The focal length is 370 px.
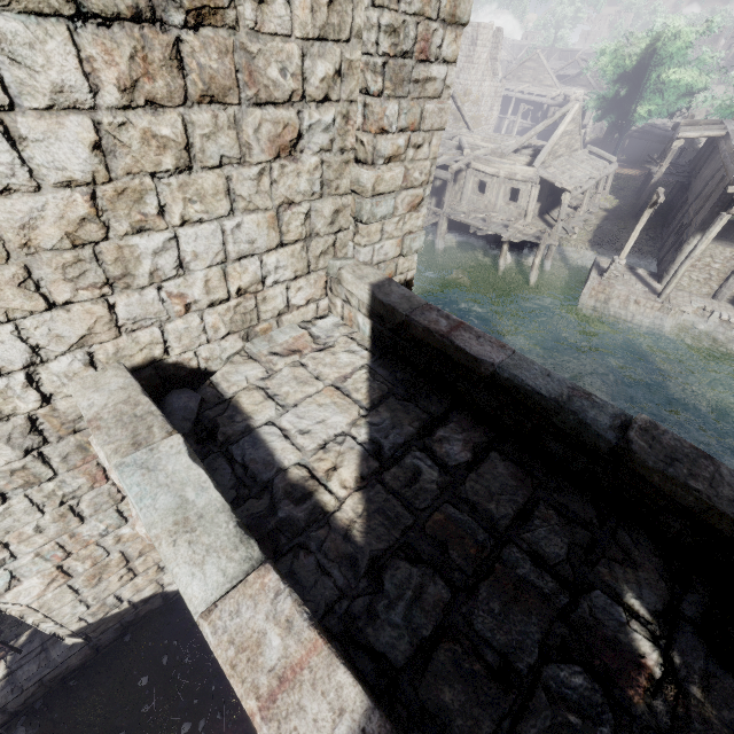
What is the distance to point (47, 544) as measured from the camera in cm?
442

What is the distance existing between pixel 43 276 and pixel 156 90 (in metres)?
1.74

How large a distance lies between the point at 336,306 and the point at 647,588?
4527 millimetres

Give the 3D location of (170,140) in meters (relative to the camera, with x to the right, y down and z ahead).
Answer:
(-1.65, -1.90, 3.07)

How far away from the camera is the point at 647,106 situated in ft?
107

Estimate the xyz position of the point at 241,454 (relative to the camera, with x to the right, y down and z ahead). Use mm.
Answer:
(-1236, 864, 3613)

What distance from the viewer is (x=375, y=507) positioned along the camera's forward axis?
3322mm

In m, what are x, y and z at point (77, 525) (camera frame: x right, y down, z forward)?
(-3.61, 1.98, 4.57)

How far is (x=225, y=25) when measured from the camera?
2.90 metres

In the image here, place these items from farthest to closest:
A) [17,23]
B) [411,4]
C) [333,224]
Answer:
[333,224] > [411,4] > [17,23]

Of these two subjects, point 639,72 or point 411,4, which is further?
point 639,72

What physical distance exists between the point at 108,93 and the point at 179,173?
69 cm

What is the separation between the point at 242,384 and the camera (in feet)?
14.1

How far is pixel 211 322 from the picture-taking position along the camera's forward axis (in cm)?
434

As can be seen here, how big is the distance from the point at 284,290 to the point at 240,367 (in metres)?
1.16

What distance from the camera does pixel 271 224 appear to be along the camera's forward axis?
415 centimetres

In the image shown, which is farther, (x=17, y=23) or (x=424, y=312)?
(x=424, y=312)

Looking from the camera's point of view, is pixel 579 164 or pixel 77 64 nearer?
pixel 77 64

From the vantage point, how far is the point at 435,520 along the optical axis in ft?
10.8

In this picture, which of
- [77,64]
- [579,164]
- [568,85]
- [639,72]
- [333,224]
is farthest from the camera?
[568,85]

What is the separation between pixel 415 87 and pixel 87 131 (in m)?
3.28

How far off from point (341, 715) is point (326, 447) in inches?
86.2

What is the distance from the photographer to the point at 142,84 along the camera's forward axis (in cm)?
276
